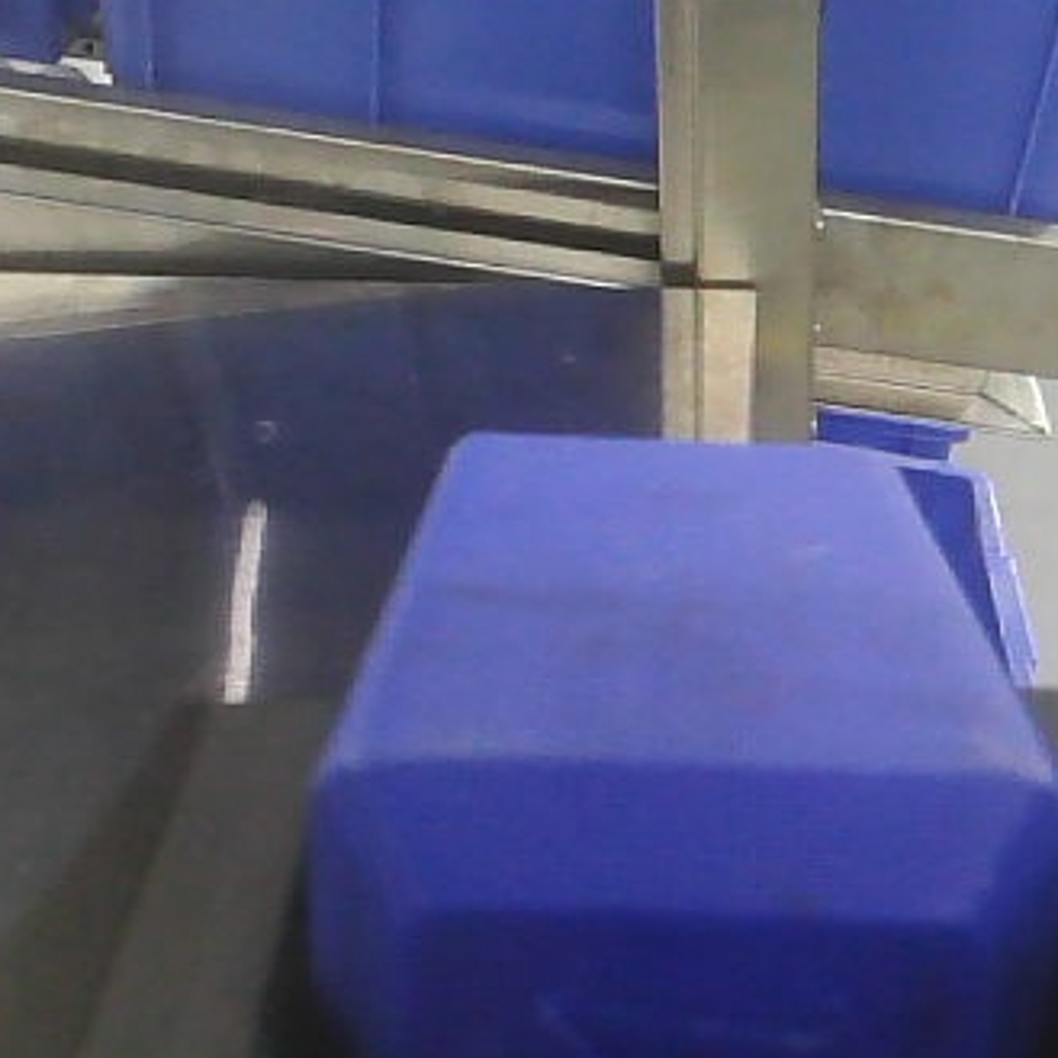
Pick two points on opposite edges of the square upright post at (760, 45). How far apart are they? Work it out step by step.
True size ≈ 6.3 cm
Edge pixels: (657, 45), (818, 45)
Apparent size = 818 − 657 = 161 px
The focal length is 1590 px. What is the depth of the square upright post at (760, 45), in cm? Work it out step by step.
Depth = focal length × true size / apparent size = 1590 × 6.3 / 161 = 62.2 cm
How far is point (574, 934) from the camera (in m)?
0.077
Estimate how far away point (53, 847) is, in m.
0.393
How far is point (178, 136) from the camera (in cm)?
69.0
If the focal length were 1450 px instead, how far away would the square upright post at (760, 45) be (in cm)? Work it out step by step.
Depth = focal length × true size / apparent size = 1450 × 6.3 / 161 = 56.7 cm
